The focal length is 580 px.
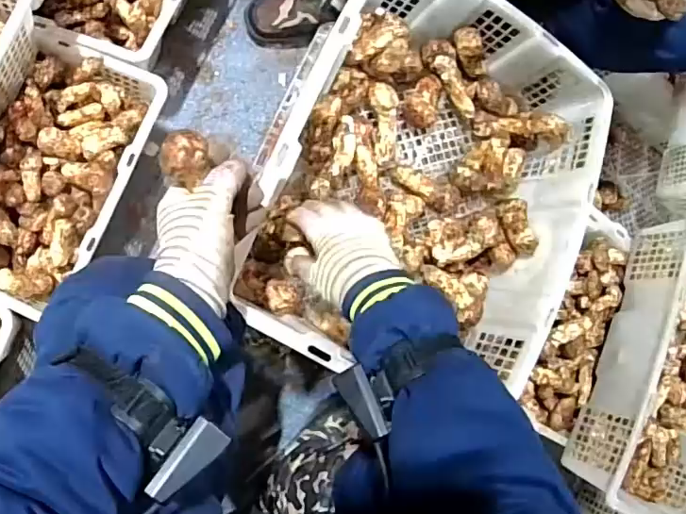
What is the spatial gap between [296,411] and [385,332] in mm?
481

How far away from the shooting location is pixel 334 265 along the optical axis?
56.6 cm

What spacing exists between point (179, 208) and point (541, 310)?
16.58 inches

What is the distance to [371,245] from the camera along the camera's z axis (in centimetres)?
58.5

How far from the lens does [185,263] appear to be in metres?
0.400

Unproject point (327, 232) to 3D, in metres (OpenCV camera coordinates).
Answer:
(-0.016, -0.025, 0.590)

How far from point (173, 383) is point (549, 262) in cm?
47.9

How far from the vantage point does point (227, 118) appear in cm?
90.8

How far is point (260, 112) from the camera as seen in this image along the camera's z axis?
0.927 metres

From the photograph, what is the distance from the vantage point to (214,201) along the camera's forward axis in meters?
0.420

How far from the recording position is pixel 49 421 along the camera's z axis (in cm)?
30.4

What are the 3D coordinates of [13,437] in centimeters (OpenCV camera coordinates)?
(-19.4, 10.8, 29.3)

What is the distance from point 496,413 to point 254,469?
0.587m

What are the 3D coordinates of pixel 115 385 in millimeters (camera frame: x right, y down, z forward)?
(-144, 82, 343)

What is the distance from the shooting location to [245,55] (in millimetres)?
929

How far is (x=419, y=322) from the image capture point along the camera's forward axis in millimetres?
482
